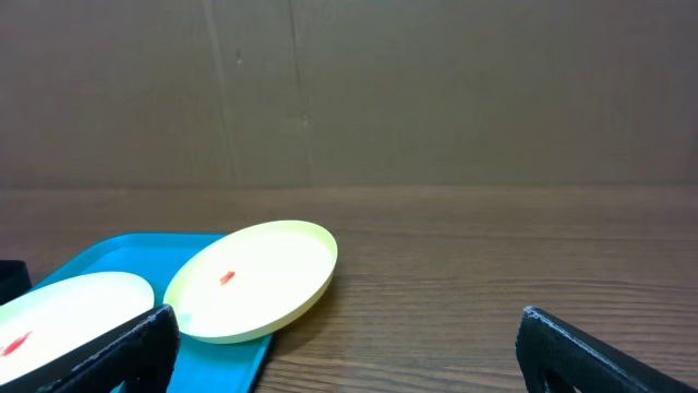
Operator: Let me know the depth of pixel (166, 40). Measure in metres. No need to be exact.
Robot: 0.59 m.
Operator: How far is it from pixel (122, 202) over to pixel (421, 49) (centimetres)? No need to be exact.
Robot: 59 cm.
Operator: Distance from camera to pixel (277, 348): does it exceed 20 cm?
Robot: Yes.
